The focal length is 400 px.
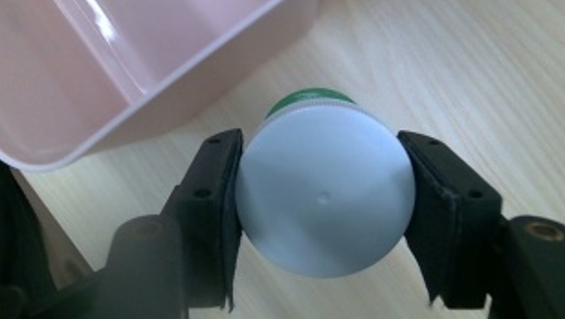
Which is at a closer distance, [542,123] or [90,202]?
[542,123]

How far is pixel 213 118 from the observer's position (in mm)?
272

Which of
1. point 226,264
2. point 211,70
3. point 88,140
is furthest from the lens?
point 211,70

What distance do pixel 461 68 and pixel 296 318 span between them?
8.05 inches

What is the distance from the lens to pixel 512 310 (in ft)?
0.217

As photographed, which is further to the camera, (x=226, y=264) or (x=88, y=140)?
(x=88, y=140)

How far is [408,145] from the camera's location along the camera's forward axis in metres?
0.094

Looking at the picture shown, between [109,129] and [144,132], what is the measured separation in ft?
0.198

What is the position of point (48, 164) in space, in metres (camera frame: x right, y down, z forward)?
(-0.094, 0.002, 0.160)

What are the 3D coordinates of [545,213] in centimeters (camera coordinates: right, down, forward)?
(17.3, 3.5, 26.1)

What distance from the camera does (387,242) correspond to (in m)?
0.087

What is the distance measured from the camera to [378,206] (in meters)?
0.085

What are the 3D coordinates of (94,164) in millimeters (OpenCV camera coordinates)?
(-134, 3, 285)

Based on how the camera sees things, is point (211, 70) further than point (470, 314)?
No

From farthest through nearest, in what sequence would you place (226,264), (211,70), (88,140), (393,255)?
1. (393,255)
2. (211,70)
3. (88,140)
4. (226,264)

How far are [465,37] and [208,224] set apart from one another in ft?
0.773

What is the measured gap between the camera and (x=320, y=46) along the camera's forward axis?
0.846 ft

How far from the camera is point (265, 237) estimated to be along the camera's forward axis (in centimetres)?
8.8

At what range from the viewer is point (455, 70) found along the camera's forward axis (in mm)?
253

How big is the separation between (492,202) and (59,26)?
0.278 metres

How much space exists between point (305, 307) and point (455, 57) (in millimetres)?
198

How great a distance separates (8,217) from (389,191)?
38.5cm

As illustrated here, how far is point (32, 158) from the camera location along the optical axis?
0.547 ft
